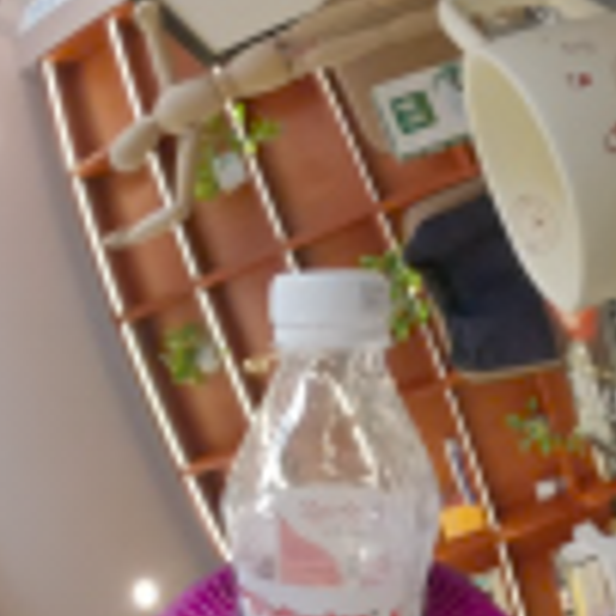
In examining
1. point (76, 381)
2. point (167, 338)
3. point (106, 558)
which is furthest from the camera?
point (167, 338)

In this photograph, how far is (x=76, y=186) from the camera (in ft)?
8.16

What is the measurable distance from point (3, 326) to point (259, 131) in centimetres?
135.9

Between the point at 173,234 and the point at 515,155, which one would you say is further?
the point at 173,234

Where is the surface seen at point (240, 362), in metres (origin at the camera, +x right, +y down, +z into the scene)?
(-0.315, 0.253, 2.475)

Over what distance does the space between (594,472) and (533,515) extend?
39.0 cm

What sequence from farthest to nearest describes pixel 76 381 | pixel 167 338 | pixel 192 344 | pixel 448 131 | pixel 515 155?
pixel 167 338, pixel 192 344, pixel 76 381, pixel 448 131, pixel 515 155

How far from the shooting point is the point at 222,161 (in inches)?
90.37

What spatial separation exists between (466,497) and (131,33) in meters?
2.97

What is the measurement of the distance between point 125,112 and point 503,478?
8.833 feet

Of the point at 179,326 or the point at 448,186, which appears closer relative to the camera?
the point at 448,186

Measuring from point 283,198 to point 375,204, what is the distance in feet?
1.49

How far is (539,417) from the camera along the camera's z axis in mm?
2311

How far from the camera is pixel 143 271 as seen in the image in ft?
8.64

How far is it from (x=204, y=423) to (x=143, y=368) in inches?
16.75

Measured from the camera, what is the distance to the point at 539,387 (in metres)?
2.30

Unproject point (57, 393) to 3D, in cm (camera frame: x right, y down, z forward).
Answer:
(-107.3, 34.7, 208.6)

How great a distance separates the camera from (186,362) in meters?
2.45

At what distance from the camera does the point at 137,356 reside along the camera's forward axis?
8.143ft

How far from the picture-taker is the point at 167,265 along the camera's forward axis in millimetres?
2604

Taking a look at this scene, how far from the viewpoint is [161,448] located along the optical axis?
8.346 ft

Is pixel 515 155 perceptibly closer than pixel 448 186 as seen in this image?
Yes

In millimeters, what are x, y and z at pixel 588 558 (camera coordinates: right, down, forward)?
(218, 192, 340)
